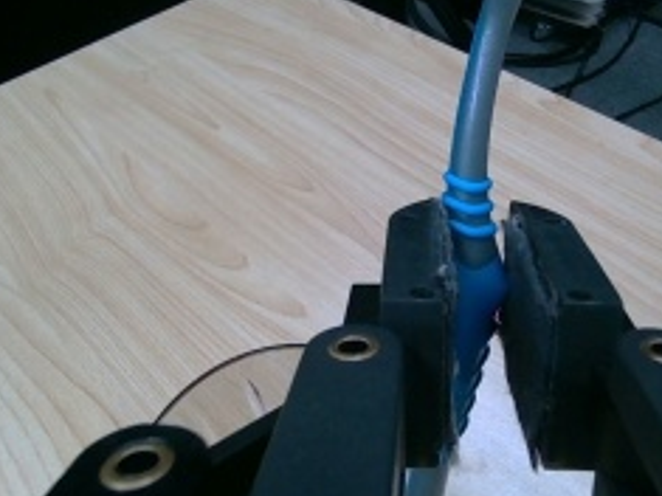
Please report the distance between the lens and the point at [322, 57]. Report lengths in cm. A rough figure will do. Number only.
47
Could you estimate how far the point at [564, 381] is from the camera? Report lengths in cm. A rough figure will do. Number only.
7
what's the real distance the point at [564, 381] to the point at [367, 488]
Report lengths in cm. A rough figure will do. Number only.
3
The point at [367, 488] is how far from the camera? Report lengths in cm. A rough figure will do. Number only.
5
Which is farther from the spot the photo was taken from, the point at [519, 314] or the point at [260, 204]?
point at [260, 204]
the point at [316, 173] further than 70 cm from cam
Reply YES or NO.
NO
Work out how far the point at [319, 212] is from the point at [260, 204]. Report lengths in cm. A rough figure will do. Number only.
4
